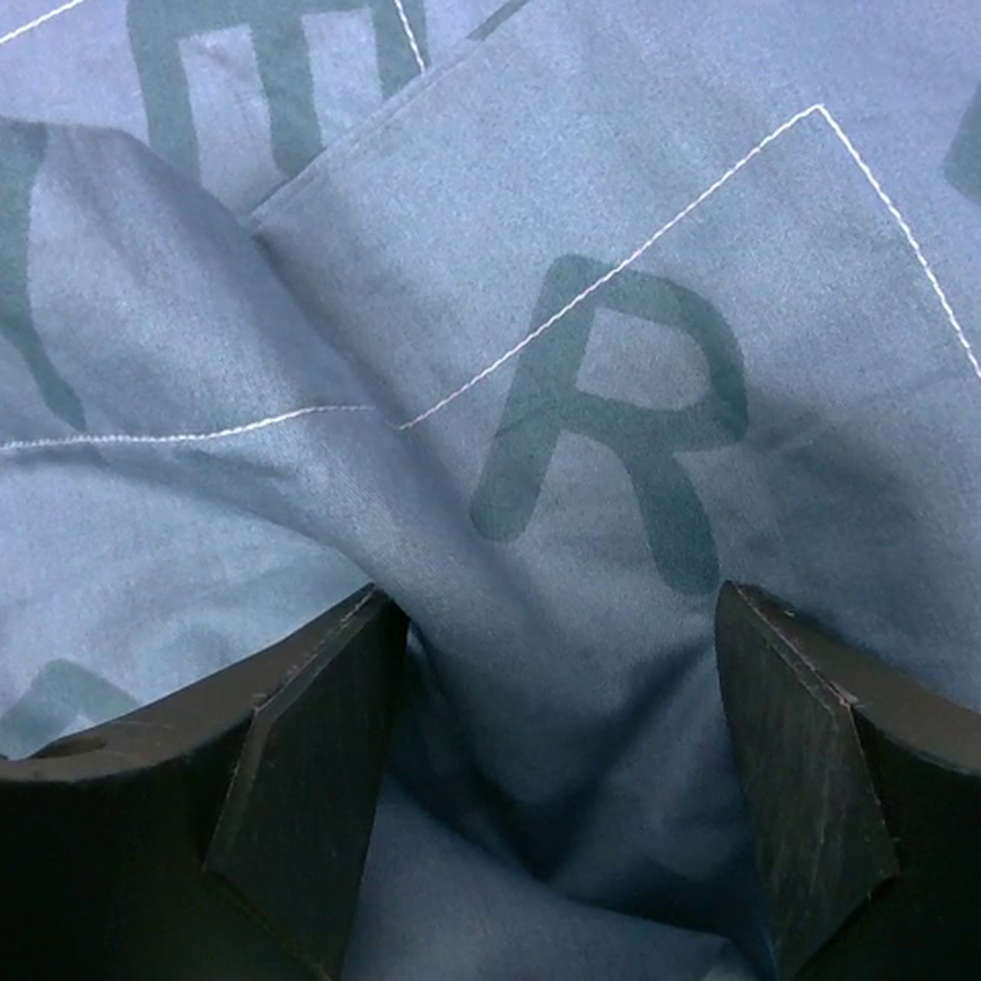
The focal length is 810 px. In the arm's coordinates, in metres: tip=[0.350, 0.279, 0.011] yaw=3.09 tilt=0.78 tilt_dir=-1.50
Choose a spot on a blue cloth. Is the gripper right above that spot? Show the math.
Blue cloth: pixel (548, 317)
Going straight down, the gripper lands at: (557, 600)
Offset right in the image: about -0.001 m
Offset up in the image: about 0.051 m
Image right, in the arm's axes = (cos(yaw), sin(yaw)) = (cos(3.09), sin(3.09)) = (-0.999, 0.052)
Image up, in the arm's axes = (-sin(yaw), cos(yaw)) = (-0.052, -0.999)
Move = offset right * image right + offset up * image up = -0.001 * (-0.999, 0.052) + 0.051 * (-0.052, -0.999) = (-0.002, -0.051) m
Goal = tip + move = (0.350, 0.279) + (-0.002, -0.051) = (0.348, 0.228) m
Distance to move = sqrt((-0.002)^2 + (-0.051)^2) = 0.051 m
Lined up (within 0.02 m)? 0.051 >= 0.02, so no
